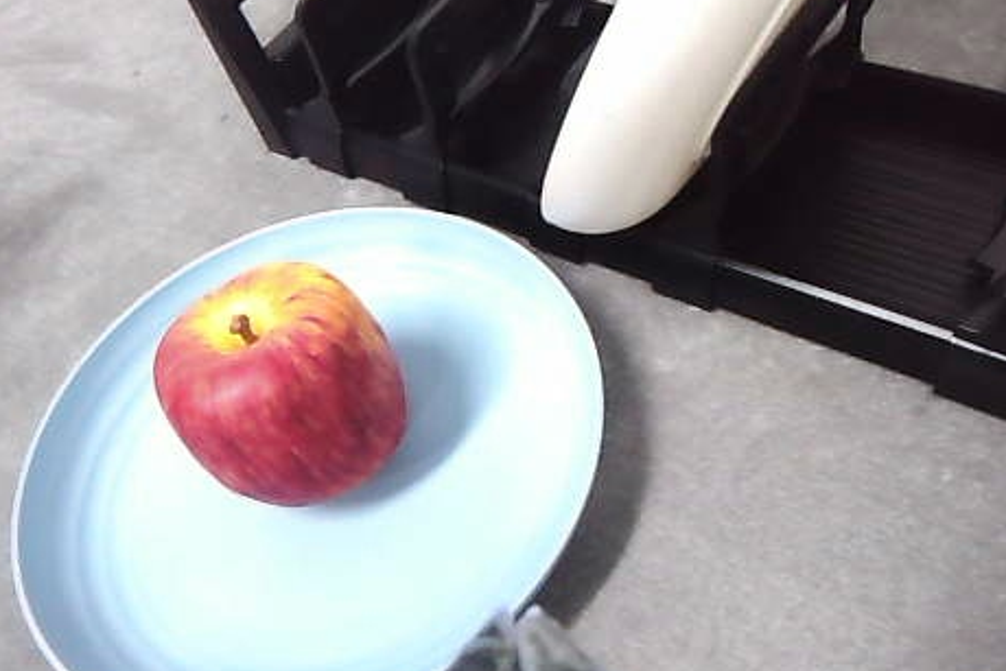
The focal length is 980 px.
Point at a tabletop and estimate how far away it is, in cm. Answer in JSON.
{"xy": [851, 564], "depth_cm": 28.3}
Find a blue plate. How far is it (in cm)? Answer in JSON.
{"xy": [460, 523], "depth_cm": 31.1}
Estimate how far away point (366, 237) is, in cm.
36.8
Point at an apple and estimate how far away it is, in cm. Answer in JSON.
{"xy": [278, 383], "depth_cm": 27.5}
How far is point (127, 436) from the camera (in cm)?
35.7
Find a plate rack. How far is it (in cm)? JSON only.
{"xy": [895, 193], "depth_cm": 34.3}
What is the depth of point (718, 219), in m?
0.319
